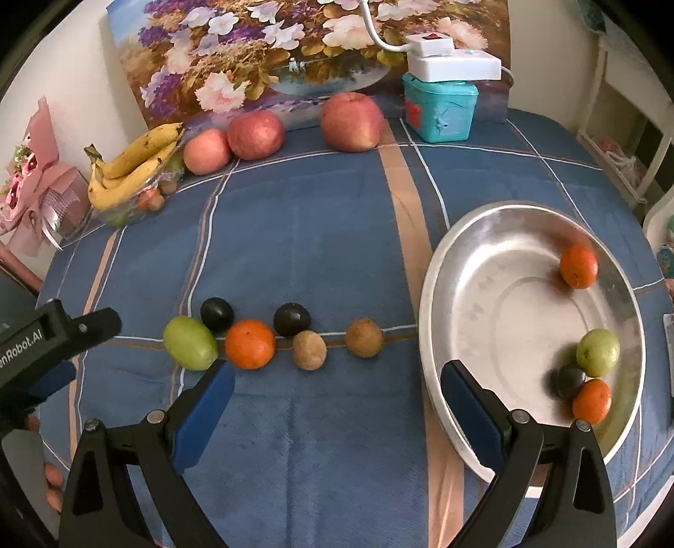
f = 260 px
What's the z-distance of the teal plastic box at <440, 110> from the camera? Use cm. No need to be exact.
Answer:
Approximately 22 centimetres
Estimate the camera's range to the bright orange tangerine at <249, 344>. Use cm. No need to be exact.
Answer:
Approximately 16 centimetres
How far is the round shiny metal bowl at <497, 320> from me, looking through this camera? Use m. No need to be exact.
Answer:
Approximately 0.16 metres
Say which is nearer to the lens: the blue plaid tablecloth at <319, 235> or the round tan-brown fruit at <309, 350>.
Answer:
The round tan-brown fruit
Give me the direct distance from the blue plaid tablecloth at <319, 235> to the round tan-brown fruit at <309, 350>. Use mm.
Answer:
Approximately 103 millimetres
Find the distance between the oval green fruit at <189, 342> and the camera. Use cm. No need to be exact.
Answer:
Approximately 16 centimetres
